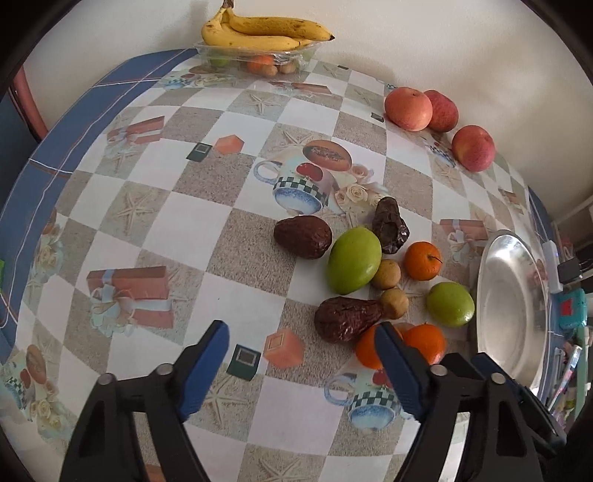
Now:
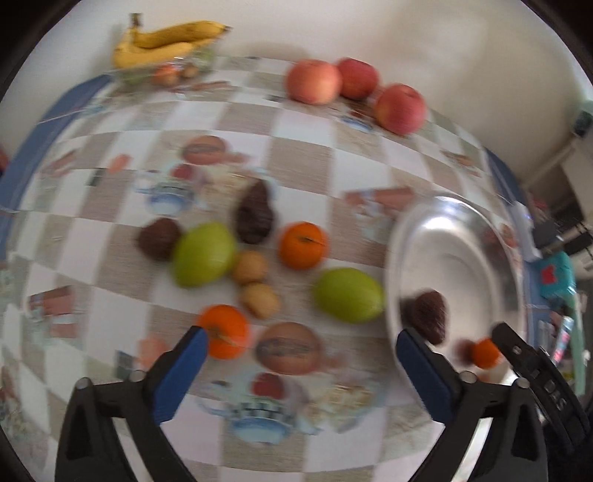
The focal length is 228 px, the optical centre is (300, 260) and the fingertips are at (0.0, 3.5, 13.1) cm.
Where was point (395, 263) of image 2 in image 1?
[481, 284]
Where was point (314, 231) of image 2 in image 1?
[435, 250]
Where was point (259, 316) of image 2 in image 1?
[395, 317]
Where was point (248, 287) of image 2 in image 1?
[390, 292]
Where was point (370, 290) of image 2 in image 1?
[468, 303]
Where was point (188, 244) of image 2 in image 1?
[349, 248]
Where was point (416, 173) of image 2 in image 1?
[484, 209]
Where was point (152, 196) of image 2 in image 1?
[280, 189]
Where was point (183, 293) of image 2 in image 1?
[323, 291]
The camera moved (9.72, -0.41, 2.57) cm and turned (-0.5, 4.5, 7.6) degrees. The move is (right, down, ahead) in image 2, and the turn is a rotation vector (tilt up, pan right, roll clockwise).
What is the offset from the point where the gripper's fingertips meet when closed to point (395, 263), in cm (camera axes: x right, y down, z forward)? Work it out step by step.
In image 1: (481, 284)
Lens distortion: too large to triangulate
Depth by eye ≈ 16.4 cm
Right of the camera ≈ 7.3 cm
Down from the camera ≈ 0.2 cm
From the fingertips = (right, down, depth) - fingertips = (7.3, 0.2, 16.4) - (0.0, 3.5, 13.1) = (7.3, -3.3, 3.3) cm
Is that point where the fingertips would close? no
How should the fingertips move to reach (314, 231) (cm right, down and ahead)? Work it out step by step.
In image 1: (435, 250)
Lens distortion: too large to triangulate
Depth by eye ≈ 16.7 cm
Right of the camera = (x - centre x) × depth / focal length = (314 - 300) × 16.7 / 228 = 1.0 cm
Down from the camera = (y - centre y) × depth / focal length = (231 - 260) × 16.7 / 228 = -2.1 cm
From the fingertips = (right, down, depth) - fingertips = (1.0, -2.1, 16.7) - (0.0, 3.5, 13.1) = (1.0, -5.6, 3.6) cm
Is that point where the fingertips would close? no
